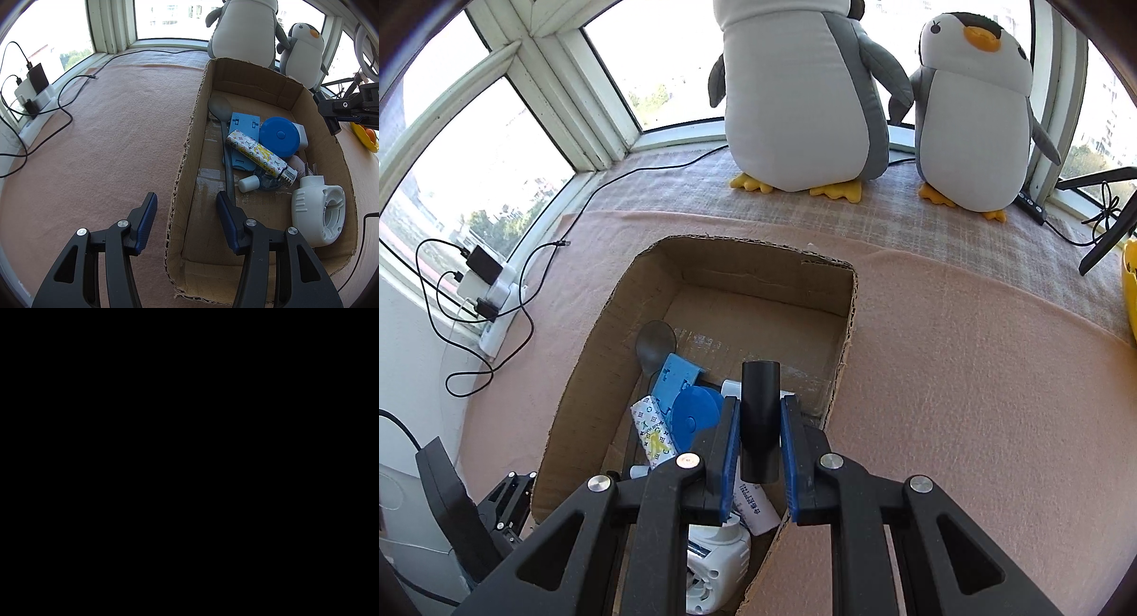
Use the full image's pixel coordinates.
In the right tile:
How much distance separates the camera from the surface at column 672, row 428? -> 185 millimetres.
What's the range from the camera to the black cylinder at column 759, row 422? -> 111 millimetres.
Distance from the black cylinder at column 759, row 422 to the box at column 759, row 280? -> 133 millimetres.
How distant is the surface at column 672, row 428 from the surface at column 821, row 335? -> 124 millimetres.
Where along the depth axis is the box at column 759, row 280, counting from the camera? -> 222 millimetres.
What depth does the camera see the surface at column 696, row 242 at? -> 207 millimetres.
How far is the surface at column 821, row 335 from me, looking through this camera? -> 211 millimetres.
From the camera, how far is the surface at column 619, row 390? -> 220 millimetres.
